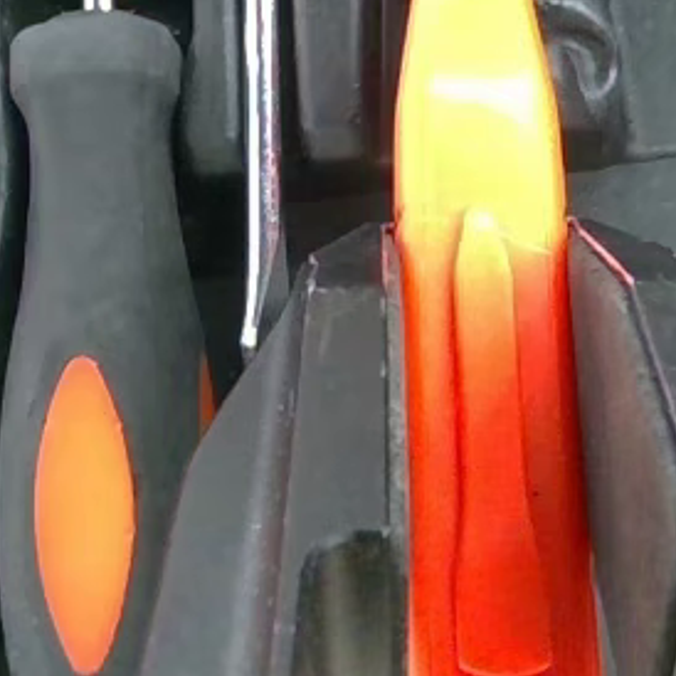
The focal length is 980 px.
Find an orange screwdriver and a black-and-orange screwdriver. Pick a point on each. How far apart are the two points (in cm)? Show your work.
Orange screwdriver: at (482, 104), depth ≈ 9.4 cm
Black-and-orange screwdriver: at (92, 425), depth ≈ 10.6 cm
Offset in the image plane ≈ 5.4 cm
Depth offset = 10.6 - 9.4 = 1.2 cm
Distance = √(offset in the image plane² + depth offset²) = √(5.4² + 1.2²) = 5.5 cm
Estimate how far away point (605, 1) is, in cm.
11.9
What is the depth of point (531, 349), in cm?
8.6
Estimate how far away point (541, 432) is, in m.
0.08
